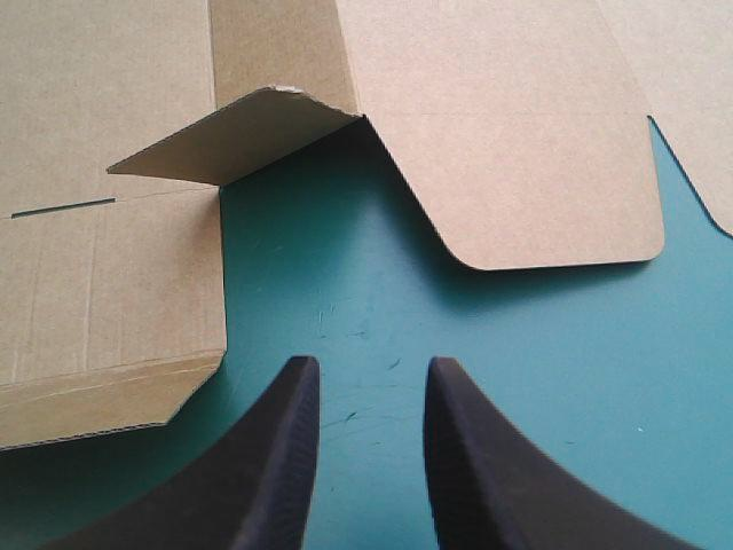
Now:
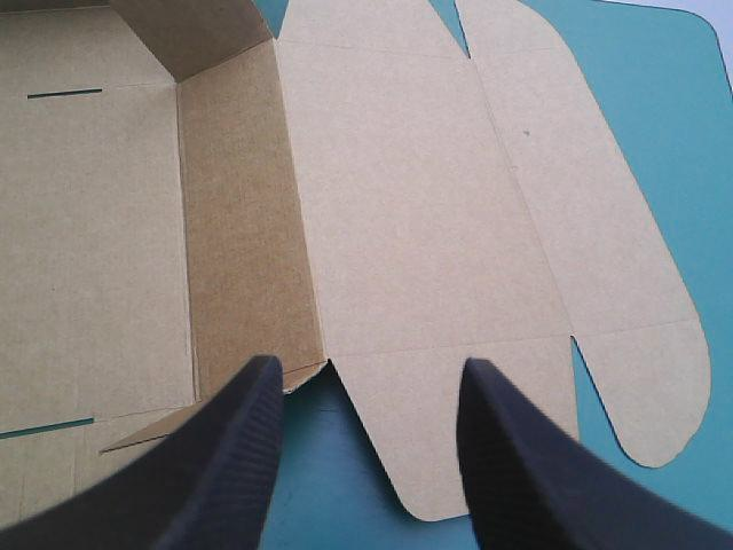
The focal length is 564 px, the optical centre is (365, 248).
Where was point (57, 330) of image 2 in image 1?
[79, 121]
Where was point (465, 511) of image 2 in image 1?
[524, 264]
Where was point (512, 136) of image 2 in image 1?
out of view
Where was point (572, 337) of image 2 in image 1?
[649, 116]
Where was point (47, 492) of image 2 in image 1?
[65, 263]
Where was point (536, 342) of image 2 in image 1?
[606, 118]
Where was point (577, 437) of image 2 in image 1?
[658, 208]
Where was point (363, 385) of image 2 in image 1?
[403, 141]
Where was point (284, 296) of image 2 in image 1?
[314, 65]
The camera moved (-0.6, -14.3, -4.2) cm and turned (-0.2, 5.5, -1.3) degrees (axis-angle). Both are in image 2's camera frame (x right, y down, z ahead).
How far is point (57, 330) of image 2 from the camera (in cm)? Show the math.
Same point in image 1: (79, 121)
Lens distortion: small
Without the rotation = (79, 121) rotated by (0.2, -5.5, 1.3) degrees = (10, 104)
Disparity in y = 104 - 330 = -226 px
Pixels from centre = 104 - 248 = -144 px
Depth = (focal length * move down - pixels from centre * move ahead) / disparity = (564 * (-14.3) - (-144) * (-4.2)) / (-226) = (-8065.2 - 604.8) / (-226) = -8670 / (-226) = 38.4 cm
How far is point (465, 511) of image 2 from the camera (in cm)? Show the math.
Same point in image 1: (524, 264)
Lens distortion: small
Without the rotation = (524, 264) rotated by (0.2, -5.5, 1.3) degrees = (467, 265)
Disparity in y = 265 - 511 = -246 px
Pixels from centre = 265 - 248 = 17 px
Depth = (focal length * move down - pixels from centre * move ahead) / disparity = (564 * (-14.3) - 17 * (-4.2)) / (-246) = (-8065.2 - (-71.4)) / (-246) = -7993.8 / (-246) = 32.5 cm
